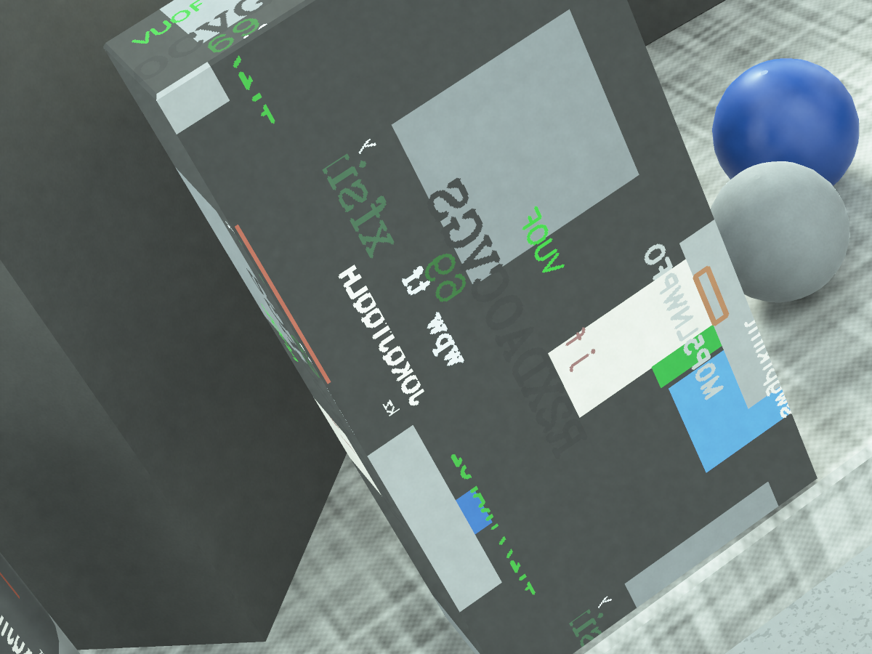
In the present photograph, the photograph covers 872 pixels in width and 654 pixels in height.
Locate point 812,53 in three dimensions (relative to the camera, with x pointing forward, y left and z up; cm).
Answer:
(61.3, -12.8, 9.3)

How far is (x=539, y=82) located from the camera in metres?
0.378

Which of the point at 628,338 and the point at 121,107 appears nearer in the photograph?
the point at 628,338

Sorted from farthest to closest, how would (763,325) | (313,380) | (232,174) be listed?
(763,325), (313,380), (232,174)

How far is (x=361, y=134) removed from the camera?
365 millimetres

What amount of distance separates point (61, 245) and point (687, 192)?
0.152 meters

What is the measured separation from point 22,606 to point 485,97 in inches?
6.58

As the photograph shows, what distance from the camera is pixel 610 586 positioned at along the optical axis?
1.459 ft

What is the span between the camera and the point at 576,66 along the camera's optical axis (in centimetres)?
38.1

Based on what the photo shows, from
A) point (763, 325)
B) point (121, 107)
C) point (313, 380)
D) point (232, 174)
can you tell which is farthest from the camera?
point (763, 325)

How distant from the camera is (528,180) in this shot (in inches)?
15.24

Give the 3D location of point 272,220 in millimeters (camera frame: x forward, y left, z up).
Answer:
(365, 33, 21)

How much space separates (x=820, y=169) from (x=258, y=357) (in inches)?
6.79

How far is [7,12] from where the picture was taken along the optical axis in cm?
43.4

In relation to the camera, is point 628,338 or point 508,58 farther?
point 628,338

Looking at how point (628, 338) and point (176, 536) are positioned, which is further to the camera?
point (176, 536)

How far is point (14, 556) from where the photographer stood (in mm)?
505

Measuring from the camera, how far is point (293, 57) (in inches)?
13.88

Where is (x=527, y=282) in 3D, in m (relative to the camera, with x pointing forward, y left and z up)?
(0.398, -0.020, 0.010)

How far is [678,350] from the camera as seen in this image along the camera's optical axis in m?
0.424

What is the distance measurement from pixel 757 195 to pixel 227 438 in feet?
0.524

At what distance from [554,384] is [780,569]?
9.4cm

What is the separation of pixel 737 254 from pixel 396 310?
0.147m
